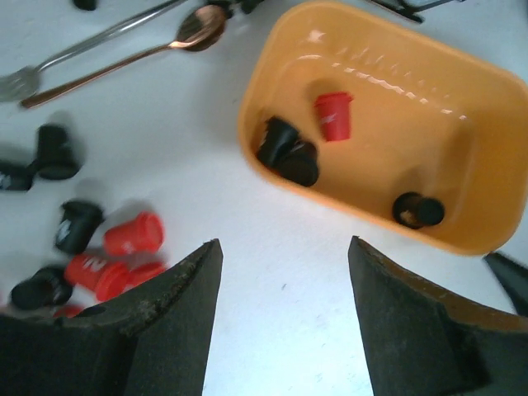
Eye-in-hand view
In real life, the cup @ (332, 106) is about 0.043 meters long.
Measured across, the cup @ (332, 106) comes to 0.028 meters.
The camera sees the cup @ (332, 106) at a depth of 0.291 meters.
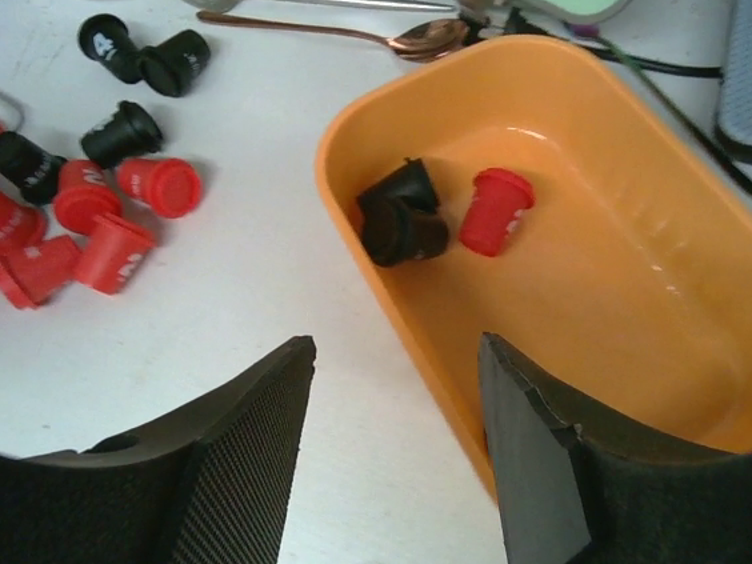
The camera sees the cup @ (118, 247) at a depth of 0.295 meters.
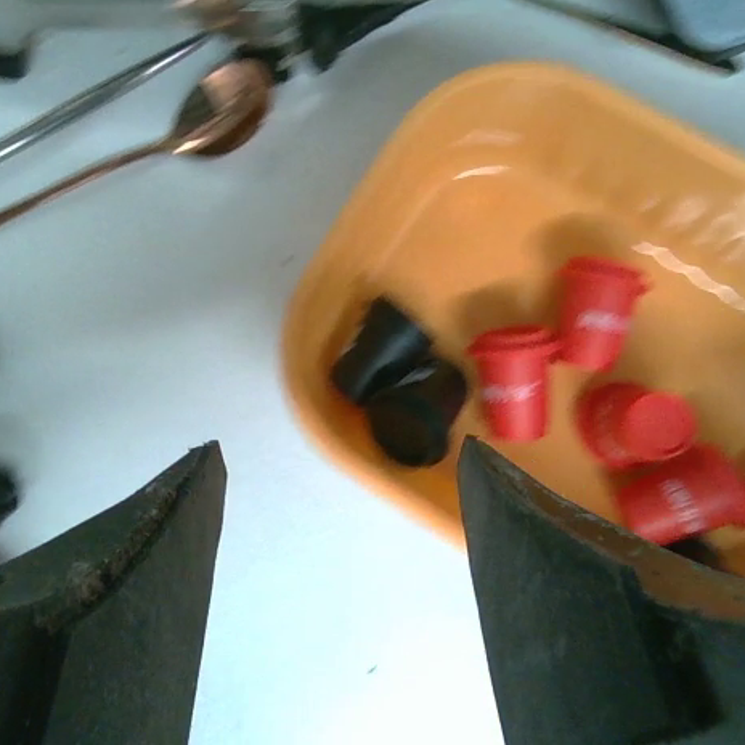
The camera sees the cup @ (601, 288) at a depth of 0.246 meters.
